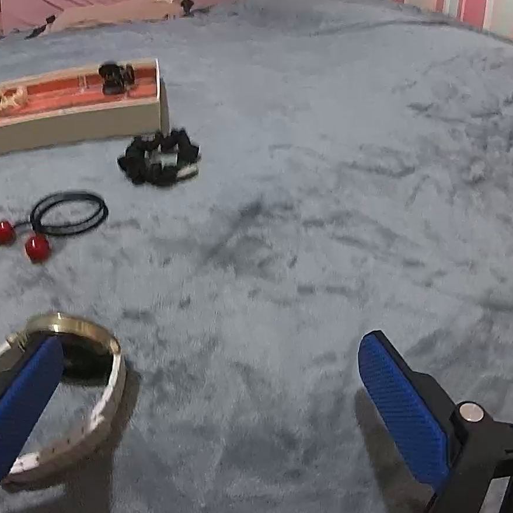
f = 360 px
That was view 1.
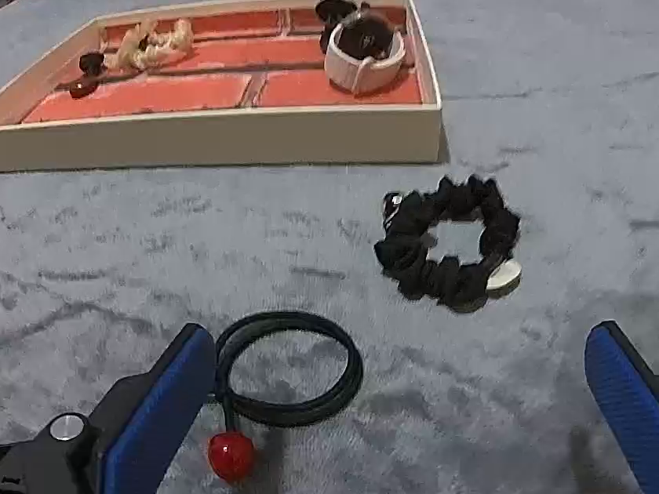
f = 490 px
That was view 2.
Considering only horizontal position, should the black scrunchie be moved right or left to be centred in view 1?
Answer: right
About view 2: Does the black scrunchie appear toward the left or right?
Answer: right
